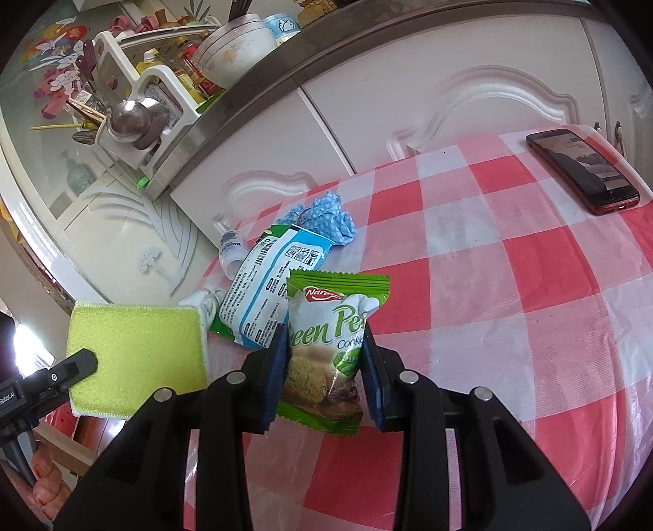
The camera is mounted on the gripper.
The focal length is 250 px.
**Question:** Where in the image can you see the cookie packet?
**Answer:** 331,347

